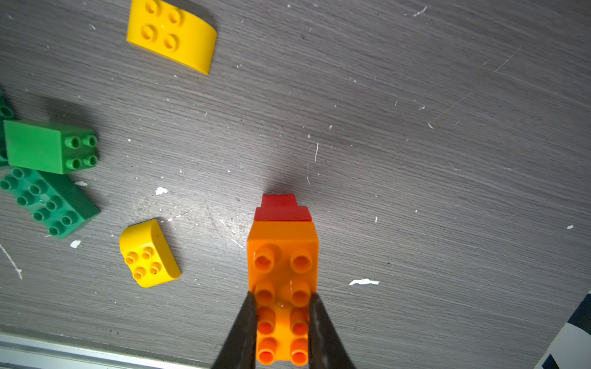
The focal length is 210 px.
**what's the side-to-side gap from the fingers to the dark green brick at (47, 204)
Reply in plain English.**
For the dark green brick at (47, 204): 0.197 m to the left.

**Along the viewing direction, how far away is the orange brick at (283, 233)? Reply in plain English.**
Somewhere near 0.089 m.

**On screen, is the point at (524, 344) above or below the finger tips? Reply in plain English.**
The point at (524, 344) appears below the finger tips in the photo.

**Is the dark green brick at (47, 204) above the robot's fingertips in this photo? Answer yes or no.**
Yes.

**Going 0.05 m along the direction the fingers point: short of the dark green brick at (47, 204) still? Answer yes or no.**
Yes

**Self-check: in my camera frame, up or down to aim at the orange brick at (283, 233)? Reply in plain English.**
Needs to go up.

